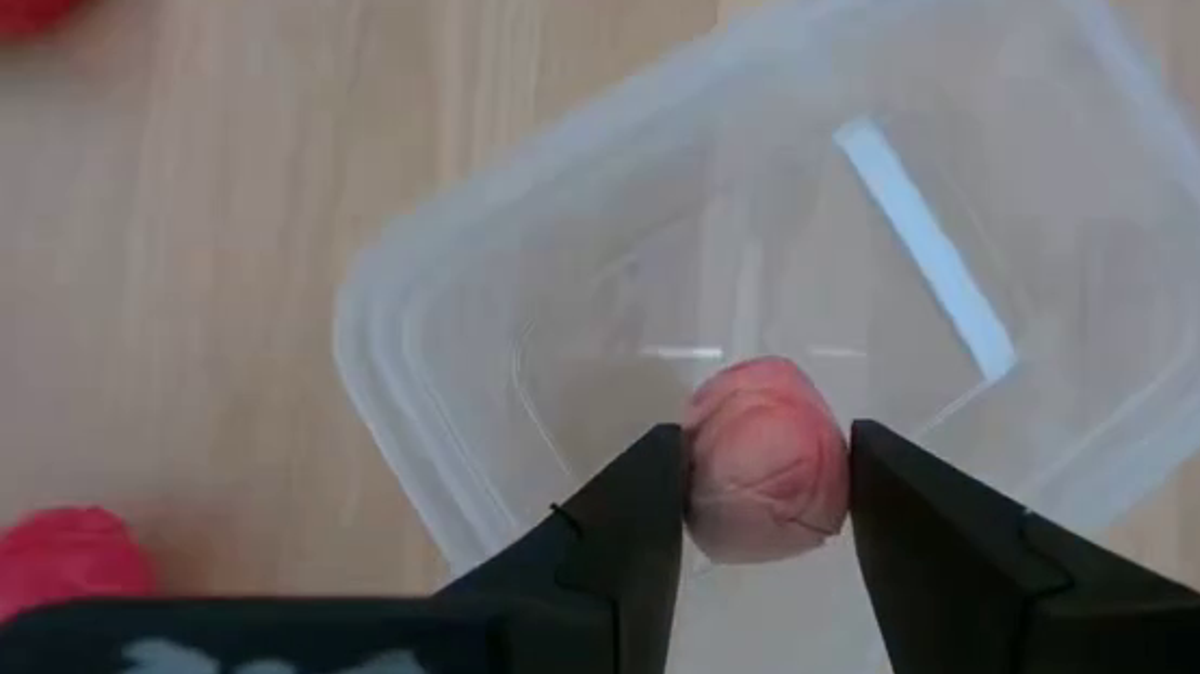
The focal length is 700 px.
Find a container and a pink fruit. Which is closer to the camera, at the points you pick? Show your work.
Container: pixel (893, 193), depth ≈ 19.5 cm
Pink fruit: pixel (767, 445), depth ≈ 9.8 cm
Depths: 9.8 < 19.5
Closer to the camera: pink fruit
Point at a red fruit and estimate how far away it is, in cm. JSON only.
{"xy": [74, 555], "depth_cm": 13.5}
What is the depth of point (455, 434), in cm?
17.2
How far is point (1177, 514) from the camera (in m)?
0.197
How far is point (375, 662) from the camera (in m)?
0.035
